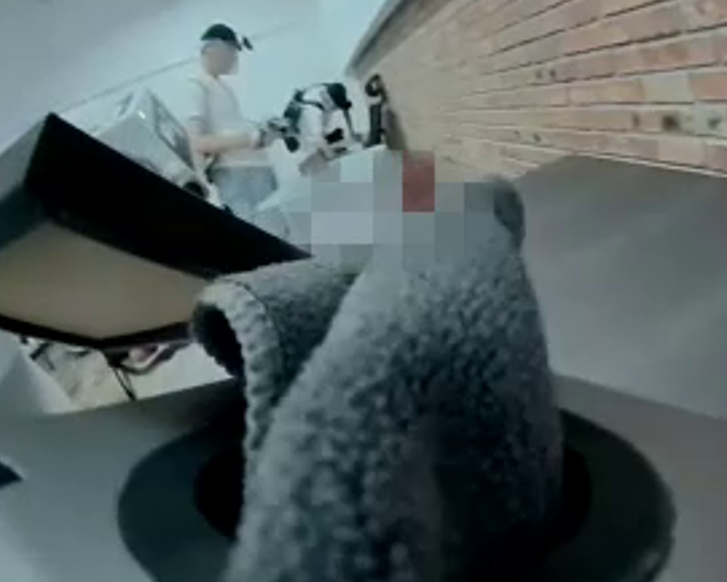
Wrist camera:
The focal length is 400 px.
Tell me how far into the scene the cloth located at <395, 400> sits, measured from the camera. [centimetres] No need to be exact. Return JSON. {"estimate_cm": 7}
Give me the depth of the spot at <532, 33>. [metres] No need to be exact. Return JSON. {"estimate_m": 0.81}
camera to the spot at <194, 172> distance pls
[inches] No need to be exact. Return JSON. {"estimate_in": 11}
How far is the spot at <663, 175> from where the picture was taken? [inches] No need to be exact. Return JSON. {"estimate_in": 23}
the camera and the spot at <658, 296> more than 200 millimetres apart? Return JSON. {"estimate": true}
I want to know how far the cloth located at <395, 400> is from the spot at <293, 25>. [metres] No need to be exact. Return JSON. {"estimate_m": 4.55}
